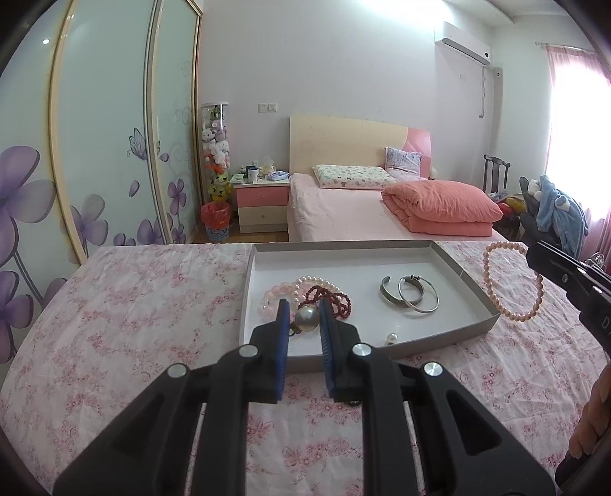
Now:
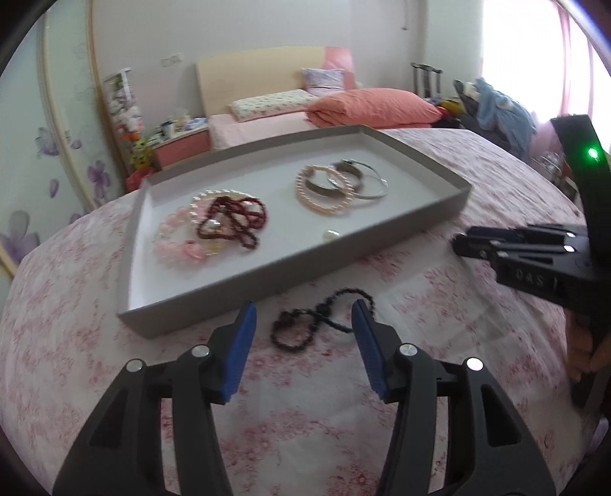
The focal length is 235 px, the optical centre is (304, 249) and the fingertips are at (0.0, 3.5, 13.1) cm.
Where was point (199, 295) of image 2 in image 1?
[299, 360]
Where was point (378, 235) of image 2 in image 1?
[423, 344]
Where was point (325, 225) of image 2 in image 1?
[390, 327]
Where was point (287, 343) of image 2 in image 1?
[349, 400]
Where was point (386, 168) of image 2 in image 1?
[442, 285]
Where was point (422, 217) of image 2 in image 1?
[457, 334]
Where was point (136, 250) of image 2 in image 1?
[247, 307]
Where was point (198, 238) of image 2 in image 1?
[298, 313]
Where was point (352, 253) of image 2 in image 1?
[403, 352]
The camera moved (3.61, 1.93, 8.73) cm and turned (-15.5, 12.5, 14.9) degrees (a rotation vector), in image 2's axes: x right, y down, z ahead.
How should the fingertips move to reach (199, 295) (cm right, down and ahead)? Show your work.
Match in image 1: (299, 360)
Lens distortion: too large to triangulate
Estimated depth ≈ 12.5 cm
Right of the camera ≈ -6.1 cm
Down from the camera ≈ 2.7 cm
Offset = (right, down, depth) − fingertips = (-6.1, 2.7, 12.5) − (0.0, 3.5, 13.1) = (-6.1, -0.8, -0.6) cm
Between the fingers? no
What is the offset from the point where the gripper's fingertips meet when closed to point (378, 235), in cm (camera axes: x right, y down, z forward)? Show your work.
Match in image 1: (423, 344)
Lens distortion: too large to triangulate
Estimated depth ≈ 16.2 cm
Right of the camera ≈ 5.3 cm
Down from the camera ≈ -1.0 cm
Offset = (right, down, depth) − fingertips = (5.3, -1.0, 16.2) − (0.0, 3.5, 13.1) = (5.3, -4.5, 3.1) cm
Between the fingers? no
